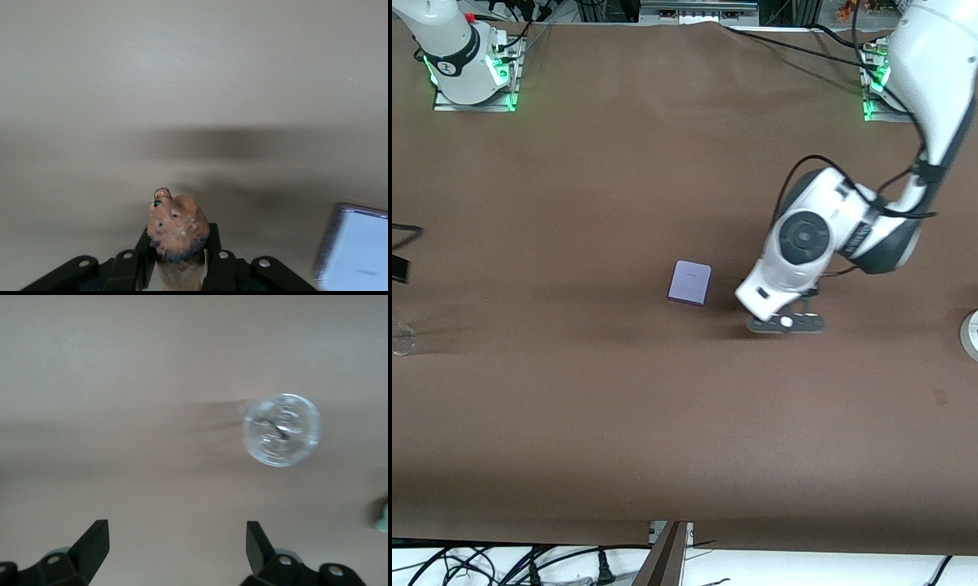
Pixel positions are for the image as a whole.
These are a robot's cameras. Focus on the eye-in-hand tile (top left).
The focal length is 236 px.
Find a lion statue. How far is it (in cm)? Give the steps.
Pixel: (177, 228)
Edges: (151, 239), (207, 239)
Size in the image = 207 - 151 = 56 px
Real size: about 3.1 cm
Depth = focal length * real size / size in the image = 236 * 3.1 / 56 = 13.1 cm
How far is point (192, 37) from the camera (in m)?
0.199
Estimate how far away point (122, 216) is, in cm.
23.6
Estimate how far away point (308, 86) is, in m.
0.205
